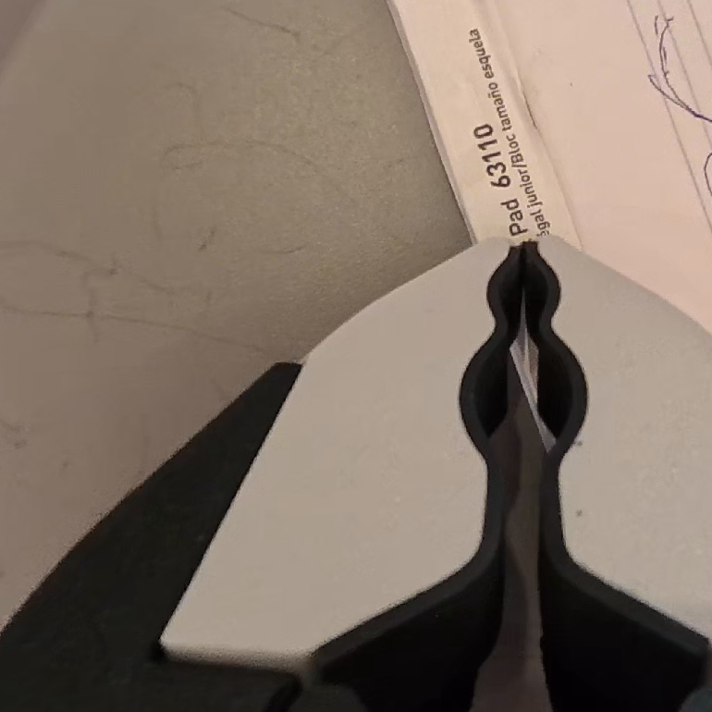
Input: Which one is more in the foreground, the spot at (680, 95) or the spot at (620, 679)?
Output: The spot at (620, 679).
Input: Which one is more in the foreground, the spot at (187, 511) or the spot at (115, 348)?
Output: The spot at (187, 511).
Input: Which one is more in the foreground, the spot at (75, 663) or the spot at (473, 295)?
Output: The spot at (75, 663).
Input: is the spot at (140, 505) closer than 20 centimetres to the camera
Answer yes or no.
Output: Yes.
Input: What's the spatial distance between the spot at (115, 348) and the spot at (187, 511) in cm?
Output: 7.8 centimetres.
Input: How far are the spot at (75, 663) and the spot at (140, 505) from each other in cm?
Output: 1.7 centimetres.
Input: Based on this photo, what's the distance between the spot at (473, 295) and the spot at (680, 95) in cm?
Output: 7.8 centimetres.
